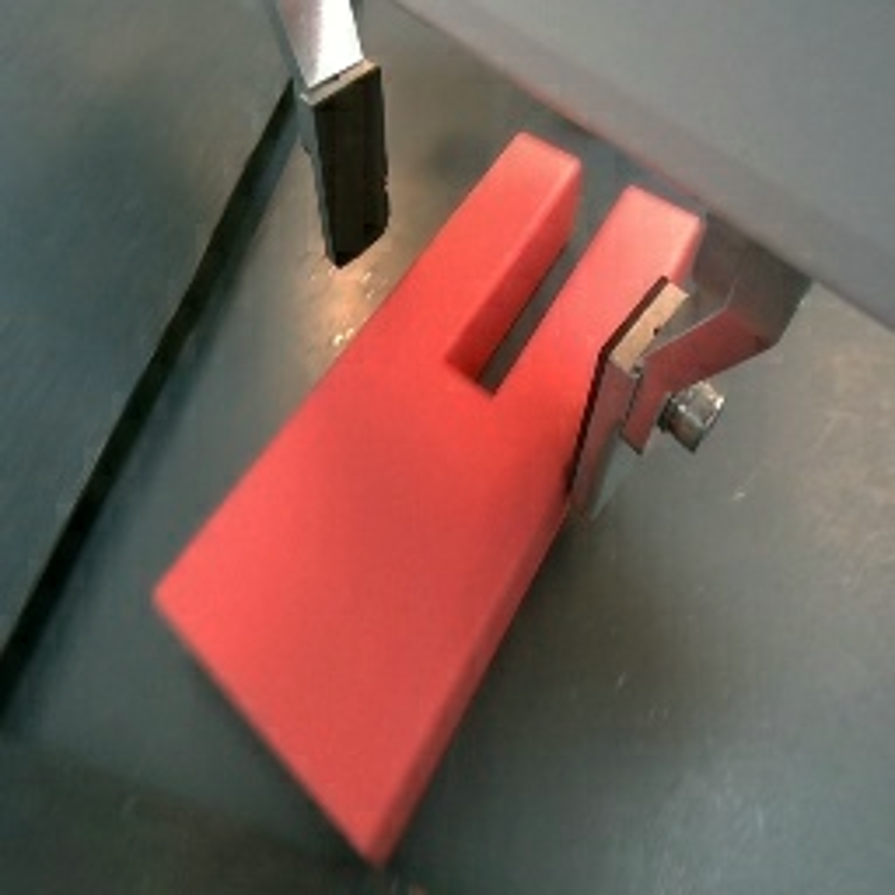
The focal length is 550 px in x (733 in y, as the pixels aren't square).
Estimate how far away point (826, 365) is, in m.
0.163
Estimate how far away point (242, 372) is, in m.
0.175
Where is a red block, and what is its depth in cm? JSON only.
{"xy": [351, 596], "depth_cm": 11.5}
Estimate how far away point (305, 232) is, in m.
0.202
